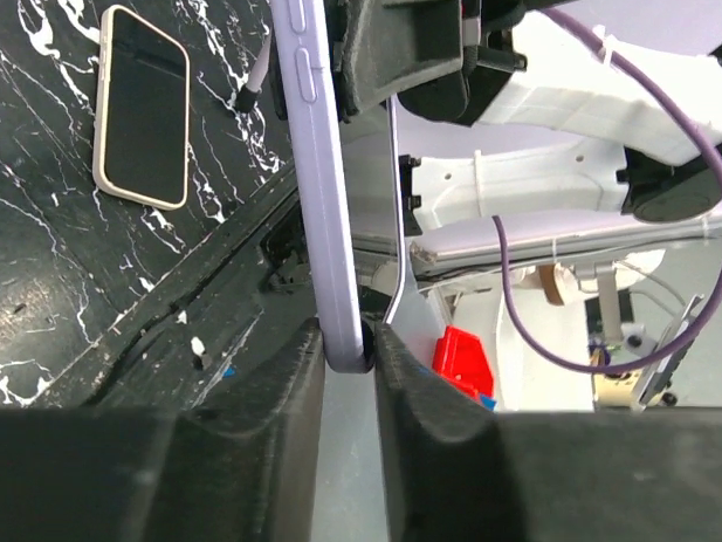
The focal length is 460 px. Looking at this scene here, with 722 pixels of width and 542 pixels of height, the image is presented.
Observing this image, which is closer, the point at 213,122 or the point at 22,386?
the point at 22,386

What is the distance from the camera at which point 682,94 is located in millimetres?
313

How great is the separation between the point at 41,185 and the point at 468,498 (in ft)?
1.106

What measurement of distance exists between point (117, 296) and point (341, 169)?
0.278 metres

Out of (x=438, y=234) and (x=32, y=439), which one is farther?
(x=438, y=234)

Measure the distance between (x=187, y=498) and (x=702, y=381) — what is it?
126.23 inches

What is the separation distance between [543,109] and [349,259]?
10.12 inches

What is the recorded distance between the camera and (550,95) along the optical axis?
302 mm

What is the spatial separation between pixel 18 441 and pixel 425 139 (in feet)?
2.550

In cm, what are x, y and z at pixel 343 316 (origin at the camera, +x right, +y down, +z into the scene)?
(-0.5, 1.2, 12.4)

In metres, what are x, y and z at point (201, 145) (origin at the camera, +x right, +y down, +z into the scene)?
(-0.147, -0.116, 0.420)

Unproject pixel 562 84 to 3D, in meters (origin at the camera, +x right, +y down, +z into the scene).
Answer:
(0.130, -0.121, 0.297)

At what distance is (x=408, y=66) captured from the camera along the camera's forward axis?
0.474ft

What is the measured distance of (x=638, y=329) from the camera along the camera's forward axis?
32.56 inches

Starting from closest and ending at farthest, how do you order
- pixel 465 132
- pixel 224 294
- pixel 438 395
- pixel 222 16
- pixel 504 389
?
pixel 438 395 → pixel 224 294 → pixel 222 16 → pixel 465 132 → pixel 504 389

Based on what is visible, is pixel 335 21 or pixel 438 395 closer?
pixel 438 395

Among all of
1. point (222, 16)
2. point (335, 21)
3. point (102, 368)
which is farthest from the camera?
point (222, 16)

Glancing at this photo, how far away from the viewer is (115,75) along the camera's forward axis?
0.336m

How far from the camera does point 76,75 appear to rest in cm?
32.0

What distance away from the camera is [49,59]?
0.305m

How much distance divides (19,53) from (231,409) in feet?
1.095

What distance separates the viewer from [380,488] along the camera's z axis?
0.636 metres

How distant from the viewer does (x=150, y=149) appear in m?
0.356
